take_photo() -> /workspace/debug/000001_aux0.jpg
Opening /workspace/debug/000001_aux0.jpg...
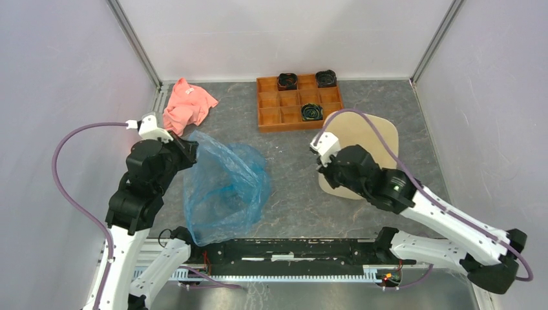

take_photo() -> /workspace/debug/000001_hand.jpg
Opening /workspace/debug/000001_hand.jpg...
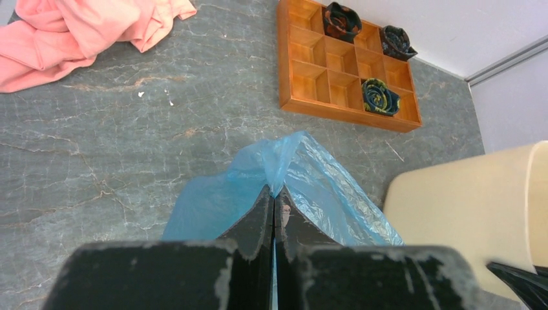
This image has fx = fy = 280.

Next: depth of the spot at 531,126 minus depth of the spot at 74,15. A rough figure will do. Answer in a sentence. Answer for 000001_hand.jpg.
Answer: Relative to the spot at 74,15, the spot at 531,126 is further back by 0.40 meters.
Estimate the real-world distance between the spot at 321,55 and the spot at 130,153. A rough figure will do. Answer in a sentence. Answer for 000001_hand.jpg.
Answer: The spot at 130,153 lies at a distance from the spot at 321,55 of about 0.43 meters.
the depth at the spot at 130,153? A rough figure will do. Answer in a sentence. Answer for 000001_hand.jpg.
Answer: The spot at 130,153 appears at a camera distance of 0.41 meters.
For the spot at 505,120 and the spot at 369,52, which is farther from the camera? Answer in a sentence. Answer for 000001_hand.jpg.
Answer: From the camera's viewpoint, the farther of the spot at 505,120 and the spot at 369,52 is the spot at 505,120.
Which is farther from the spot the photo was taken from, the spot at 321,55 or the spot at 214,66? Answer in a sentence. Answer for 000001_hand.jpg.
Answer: Of the pair the spot at 321,55 and the spot at 214,66, the one farther out is the spot at 321,55.
